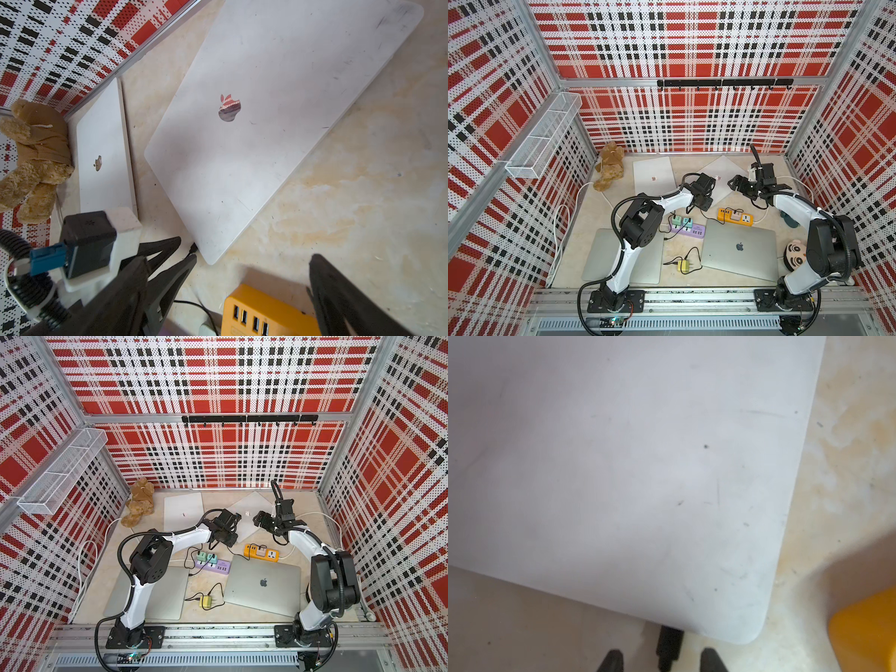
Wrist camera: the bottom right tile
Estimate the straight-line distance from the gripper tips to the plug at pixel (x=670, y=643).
1 cm
